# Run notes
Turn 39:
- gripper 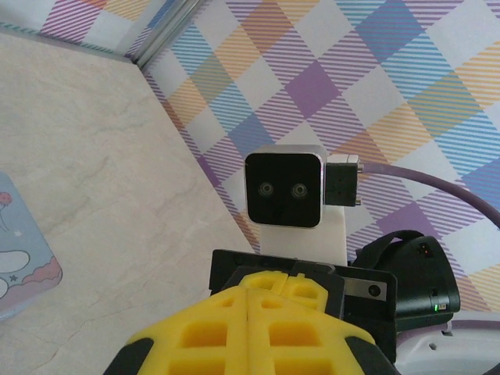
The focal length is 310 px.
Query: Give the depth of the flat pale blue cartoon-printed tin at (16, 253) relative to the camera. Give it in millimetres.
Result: 269
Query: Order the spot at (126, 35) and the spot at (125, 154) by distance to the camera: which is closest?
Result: spot at (125, 154)
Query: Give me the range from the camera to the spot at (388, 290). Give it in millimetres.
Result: 157
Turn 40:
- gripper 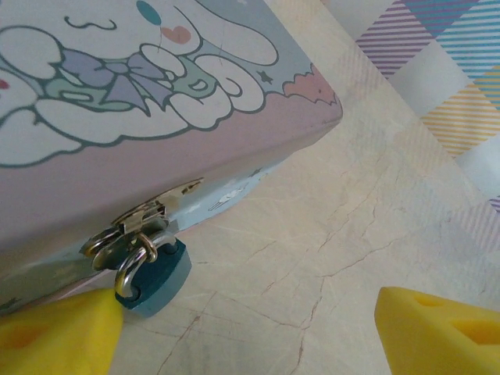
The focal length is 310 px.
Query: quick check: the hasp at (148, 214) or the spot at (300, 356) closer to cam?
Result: hasp at (148, 214)
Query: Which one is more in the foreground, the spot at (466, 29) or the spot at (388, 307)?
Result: spot at (388, 307)
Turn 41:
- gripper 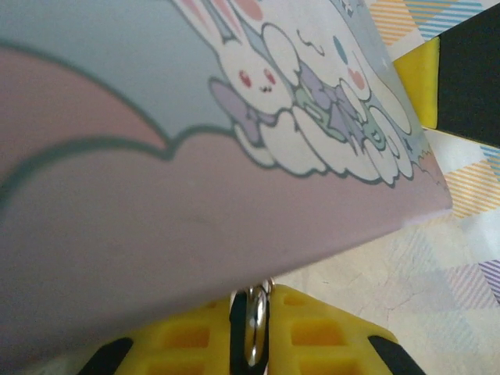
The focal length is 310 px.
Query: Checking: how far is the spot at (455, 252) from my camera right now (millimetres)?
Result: 420
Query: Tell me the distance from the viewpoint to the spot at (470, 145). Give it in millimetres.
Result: 539
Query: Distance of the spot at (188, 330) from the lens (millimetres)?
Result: 69
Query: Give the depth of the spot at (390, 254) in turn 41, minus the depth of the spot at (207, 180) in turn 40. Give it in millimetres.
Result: 172
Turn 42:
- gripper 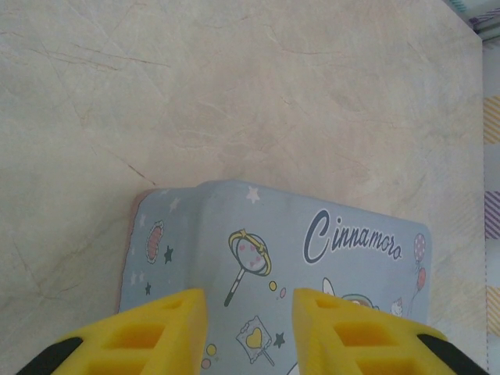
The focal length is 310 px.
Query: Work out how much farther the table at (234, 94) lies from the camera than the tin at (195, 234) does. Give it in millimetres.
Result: 100
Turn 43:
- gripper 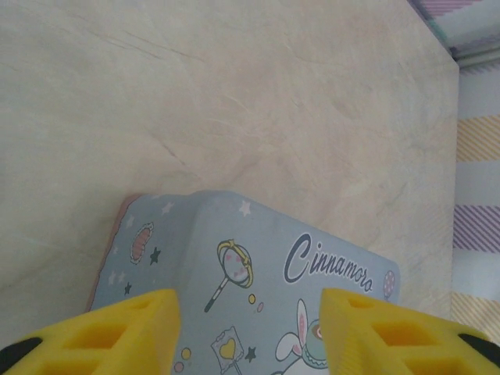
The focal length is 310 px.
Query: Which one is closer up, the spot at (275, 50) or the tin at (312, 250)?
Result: tin at (312, 250)
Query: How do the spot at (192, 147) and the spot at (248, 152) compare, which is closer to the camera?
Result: spot at (192, 147)
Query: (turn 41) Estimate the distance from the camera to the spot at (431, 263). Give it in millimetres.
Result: 321
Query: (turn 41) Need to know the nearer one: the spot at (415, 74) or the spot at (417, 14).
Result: spot at (415, 74)
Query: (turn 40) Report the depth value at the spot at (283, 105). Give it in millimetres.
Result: 98
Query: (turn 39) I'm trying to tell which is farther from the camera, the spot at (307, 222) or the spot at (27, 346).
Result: spot at (27, 346)
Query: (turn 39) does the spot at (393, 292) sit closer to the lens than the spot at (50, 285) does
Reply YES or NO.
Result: YES.
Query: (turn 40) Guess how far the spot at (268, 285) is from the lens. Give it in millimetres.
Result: 149
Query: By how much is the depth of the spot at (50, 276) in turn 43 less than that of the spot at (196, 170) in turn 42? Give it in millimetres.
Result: 43
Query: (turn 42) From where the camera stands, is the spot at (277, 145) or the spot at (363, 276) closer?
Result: spot at (363, 276)
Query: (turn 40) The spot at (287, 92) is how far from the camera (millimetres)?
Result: 103
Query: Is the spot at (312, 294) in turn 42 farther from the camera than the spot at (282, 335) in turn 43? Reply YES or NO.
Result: NO.
